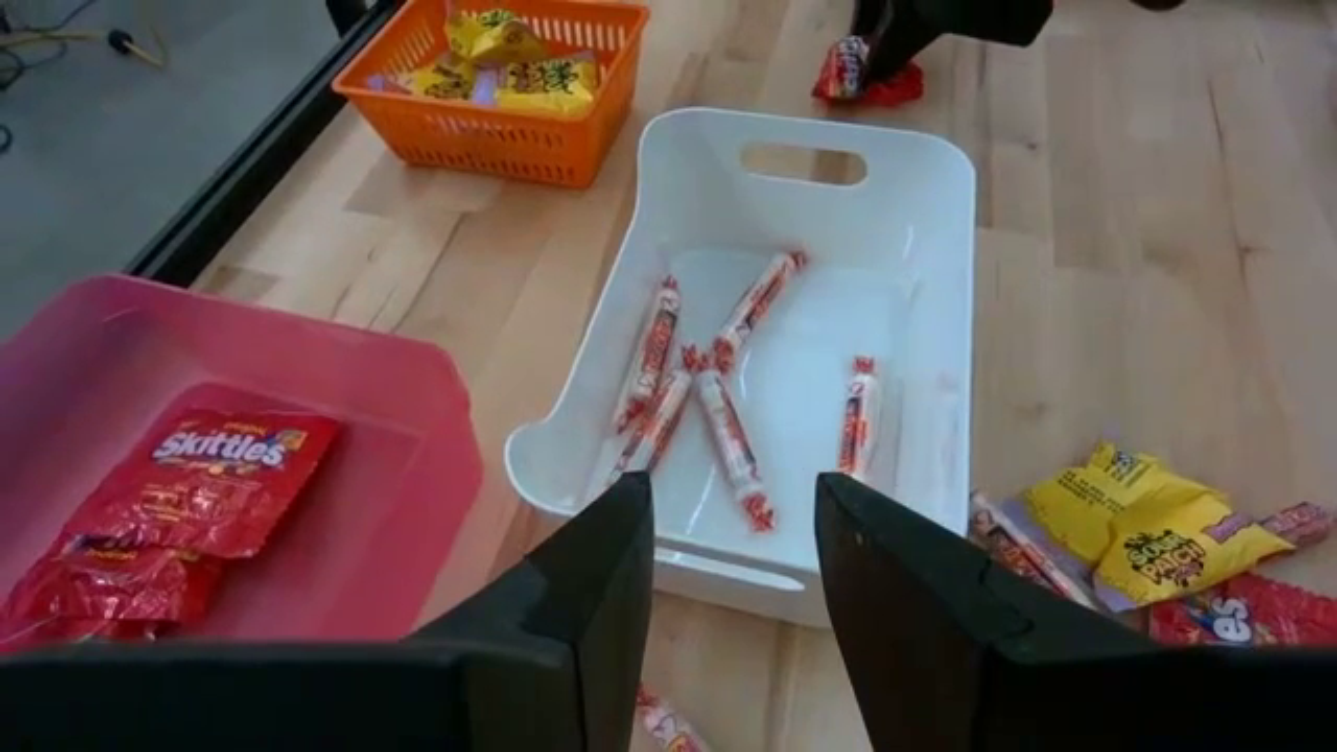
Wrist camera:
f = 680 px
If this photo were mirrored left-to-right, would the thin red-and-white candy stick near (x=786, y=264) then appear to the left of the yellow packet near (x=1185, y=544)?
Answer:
no
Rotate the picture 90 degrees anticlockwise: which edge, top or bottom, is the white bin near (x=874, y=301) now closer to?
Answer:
top
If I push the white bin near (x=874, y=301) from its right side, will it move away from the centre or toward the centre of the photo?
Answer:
toward the centre
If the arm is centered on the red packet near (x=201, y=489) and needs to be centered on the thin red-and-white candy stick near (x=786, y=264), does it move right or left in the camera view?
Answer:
right
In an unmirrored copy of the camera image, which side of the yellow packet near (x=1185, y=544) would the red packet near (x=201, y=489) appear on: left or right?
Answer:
left
